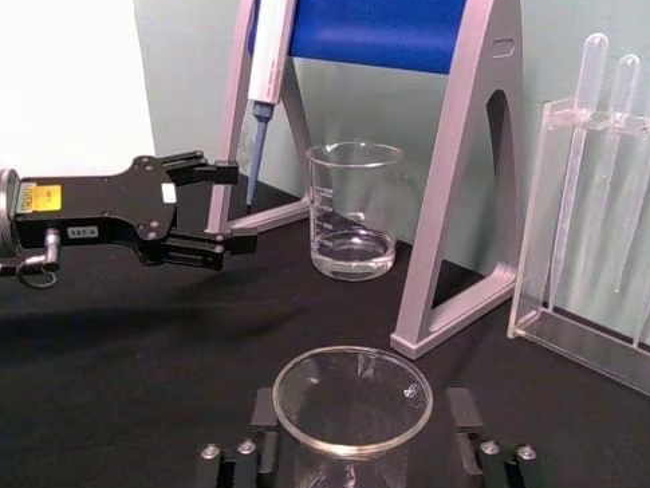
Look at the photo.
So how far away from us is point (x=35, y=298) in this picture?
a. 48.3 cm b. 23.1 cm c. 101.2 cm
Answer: a.
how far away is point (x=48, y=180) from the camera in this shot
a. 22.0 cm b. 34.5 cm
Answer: b.
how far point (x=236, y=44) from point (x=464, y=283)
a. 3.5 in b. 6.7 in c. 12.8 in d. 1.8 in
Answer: c.
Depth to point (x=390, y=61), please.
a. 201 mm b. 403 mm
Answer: b.
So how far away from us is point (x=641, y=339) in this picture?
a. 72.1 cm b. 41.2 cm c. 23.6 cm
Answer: b.
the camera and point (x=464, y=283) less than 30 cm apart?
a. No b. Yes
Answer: a.
